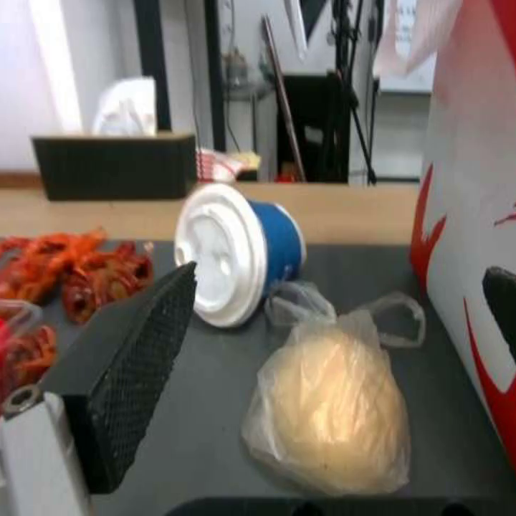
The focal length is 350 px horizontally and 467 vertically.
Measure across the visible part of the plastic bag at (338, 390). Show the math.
Physical size ≈ 8.2 cm
Edges: (258, 382), (402, 398)
Size in pixels = √((402 − 258)² + (398 − 382)²) = 145 px
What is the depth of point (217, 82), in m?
1.209
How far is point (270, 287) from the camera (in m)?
0.303
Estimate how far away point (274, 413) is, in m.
0.186
